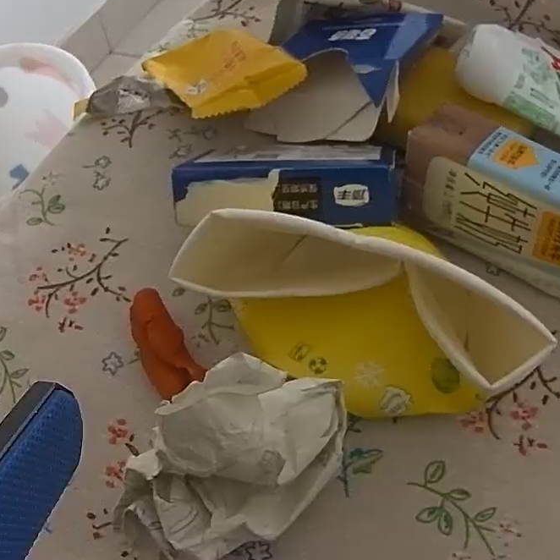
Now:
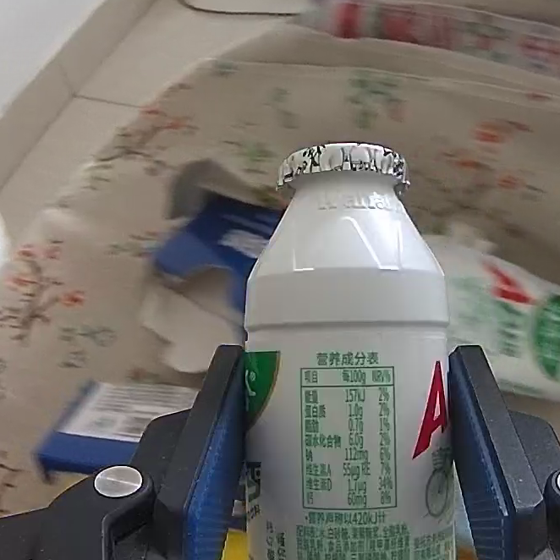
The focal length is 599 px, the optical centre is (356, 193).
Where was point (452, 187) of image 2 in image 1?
[509, 5]
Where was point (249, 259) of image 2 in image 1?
[363, 40]
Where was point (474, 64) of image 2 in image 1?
out of view
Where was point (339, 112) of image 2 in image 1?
out of view
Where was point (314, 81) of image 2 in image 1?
out of view
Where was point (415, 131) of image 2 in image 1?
out of view
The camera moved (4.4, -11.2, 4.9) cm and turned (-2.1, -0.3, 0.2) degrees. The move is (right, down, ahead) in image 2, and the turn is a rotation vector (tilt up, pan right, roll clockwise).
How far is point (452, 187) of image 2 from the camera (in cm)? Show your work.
Same point in image 1: (509, 5)
Lens distortion: too large to triangulate
Depth ≈ 25.3 cm
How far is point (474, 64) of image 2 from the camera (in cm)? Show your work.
Same point in image 1: out of view, so can't triangulate
Depth ≈ 23.3 cm
